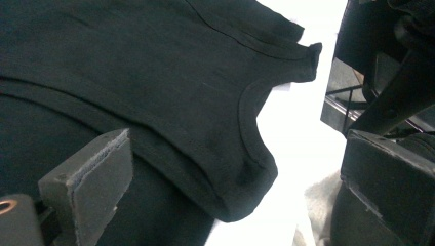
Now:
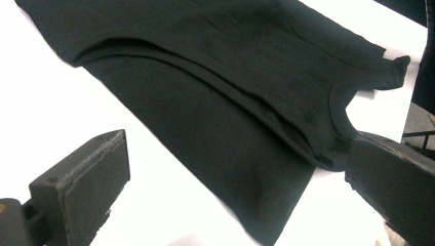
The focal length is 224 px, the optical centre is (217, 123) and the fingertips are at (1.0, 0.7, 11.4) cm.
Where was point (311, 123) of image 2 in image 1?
[215, 148]
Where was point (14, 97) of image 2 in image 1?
out of view
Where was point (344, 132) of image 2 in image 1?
[252, 152]
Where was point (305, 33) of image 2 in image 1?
[214, 18]
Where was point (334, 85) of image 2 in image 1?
[246, 86]
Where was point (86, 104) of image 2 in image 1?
out of view
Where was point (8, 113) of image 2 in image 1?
out of view
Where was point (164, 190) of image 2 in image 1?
out of view
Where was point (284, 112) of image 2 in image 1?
[180, 141]
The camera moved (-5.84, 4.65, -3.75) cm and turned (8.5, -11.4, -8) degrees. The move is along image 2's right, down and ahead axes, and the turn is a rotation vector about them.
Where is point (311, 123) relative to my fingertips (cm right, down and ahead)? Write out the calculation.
Match in image 1: (215, 148)
Lens distortion: small
Without the rotation = (215, 148) rotated by (-8.5, 11.4, 8) degrees = (255, 186)
Shift in y = 186 - 123 = 63 px
Pixels from centre = 186 - 123 = 63 px
Depth = (focal length * move down - pixels from centre * move ahead) / shift = (224 * 4.65 - 63 * (-3.75)) / 63 = (1041.6 - (-236.25)) / 63 = 1277.85 / 63 = 20.3 cm
Right of the camera = (x - centre x) * depth / focal length = (311 - 217) * 20.3 / 224 = 8.5 cm
Down from the camera = (y - centre y) * depth / focal length = (123 - 123) * 20.3 / 224 = 0.0 cm
Offset = (right, down, depth) - fingertips = (8.5, 0.0, 20.3) - (1.0, 0.7, 11.4) = (7.5, -0.7, 8.9) cm
If I closed now, would that point be between the fingertips? no
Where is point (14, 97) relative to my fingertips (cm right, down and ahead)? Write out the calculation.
Match in image 1: out of view, so can't triangulate
Depth by eye ≈ 15.8 cm
Right of the camera ≈ -14.5 cm
Down from the camera ≈ -1.8 cm
Offset = (right, down, depth) - fingertips = (-14.5, -1.8, 15.8) - (1.0, 0.7, 11.4) = (-15.5, -2.5, 4.4) cm
If I closed now, would that point be between the fingertips? no
